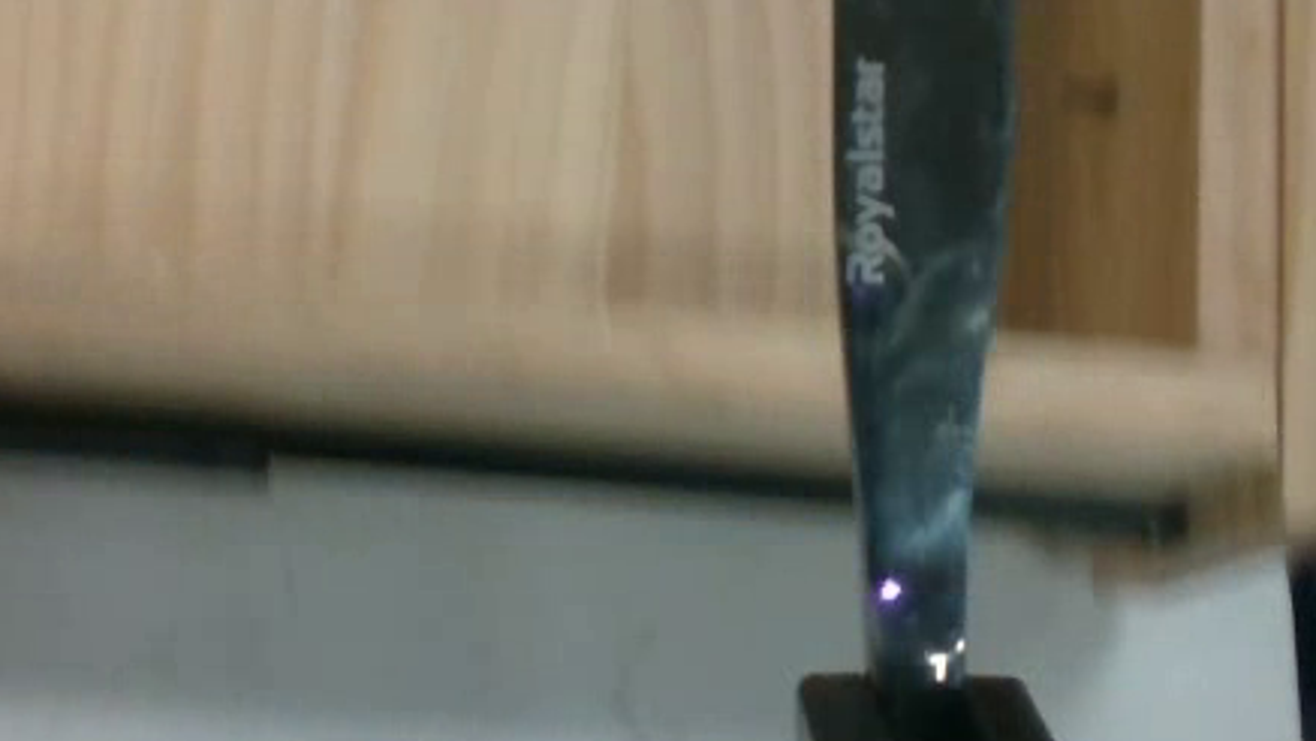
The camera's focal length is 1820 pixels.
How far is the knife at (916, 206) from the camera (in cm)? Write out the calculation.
Physical span ~ 1.5 cm
Edges: (838, 206), (1007, 206)
Span in the image = 1007 - 838 = 169 px
Distance = focal length * physical span / span in the image = 1820 * 1.5 / 169 = 16.2 cm
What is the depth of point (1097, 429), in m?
0.326
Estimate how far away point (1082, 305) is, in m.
0.391
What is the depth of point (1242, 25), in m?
0.340
